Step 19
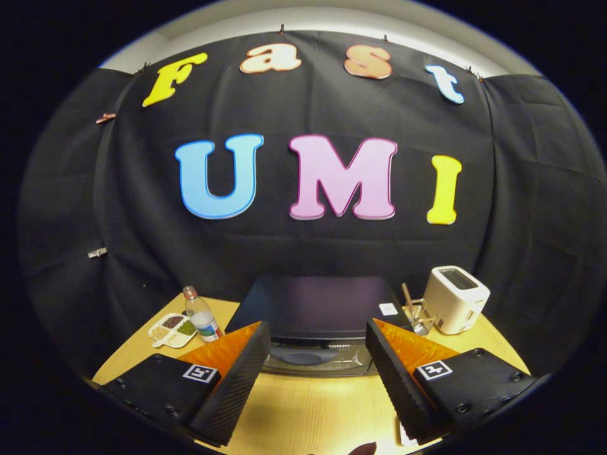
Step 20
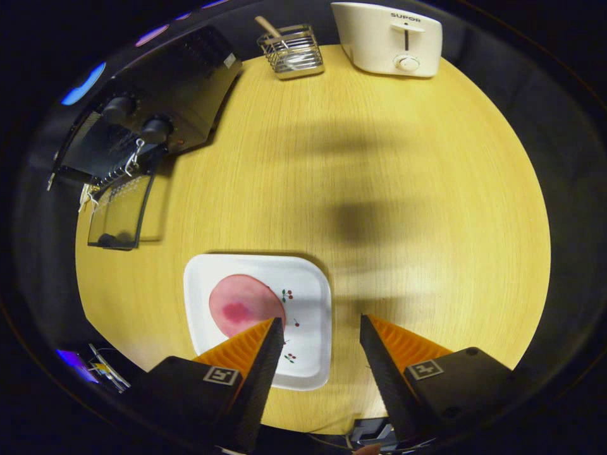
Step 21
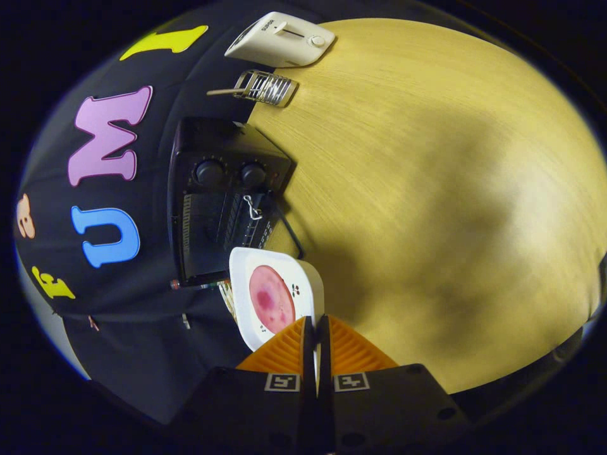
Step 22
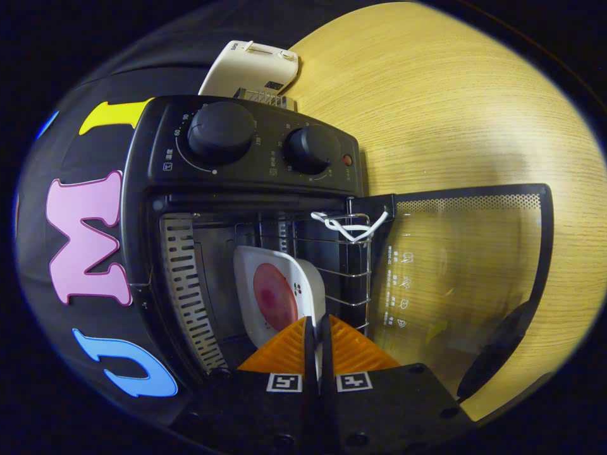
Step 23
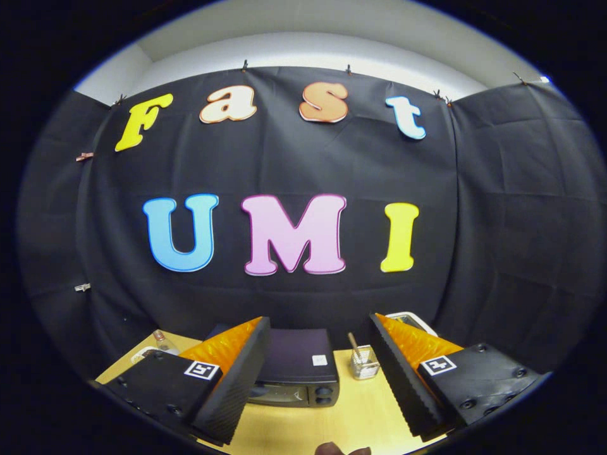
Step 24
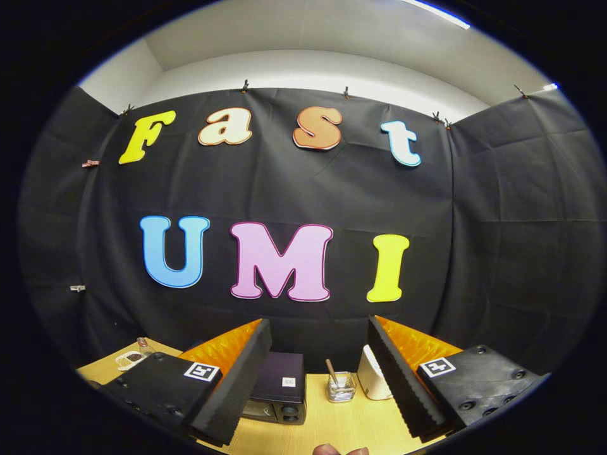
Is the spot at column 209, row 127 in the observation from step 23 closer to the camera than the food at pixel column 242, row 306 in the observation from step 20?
No
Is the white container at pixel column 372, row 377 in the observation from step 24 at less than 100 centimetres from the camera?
Yes
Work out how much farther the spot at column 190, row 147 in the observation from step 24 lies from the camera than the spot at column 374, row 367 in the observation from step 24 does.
Approximately 29.6 centimetres
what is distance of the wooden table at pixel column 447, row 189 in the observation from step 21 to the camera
Approximately 15.4 centimetres
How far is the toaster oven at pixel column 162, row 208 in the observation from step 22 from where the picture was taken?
Approximately 8.7 centimetres
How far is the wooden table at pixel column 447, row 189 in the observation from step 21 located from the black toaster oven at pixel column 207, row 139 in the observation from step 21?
Approximately 31.6 centimetres
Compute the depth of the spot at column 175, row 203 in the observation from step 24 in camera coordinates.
Approximately 68.0 centimetres
